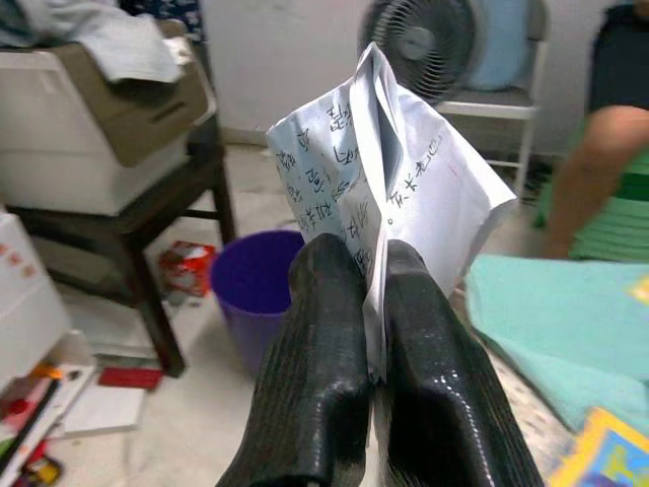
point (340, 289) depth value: 6.9 centimeters.
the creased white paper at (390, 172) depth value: 9.7 centimeters.
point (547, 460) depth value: 40.1 centimeters.
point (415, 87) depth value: 85.4 centimeters.
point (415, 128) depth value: 10.1 centimeters.
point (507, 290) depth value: 60.6 centimeters.
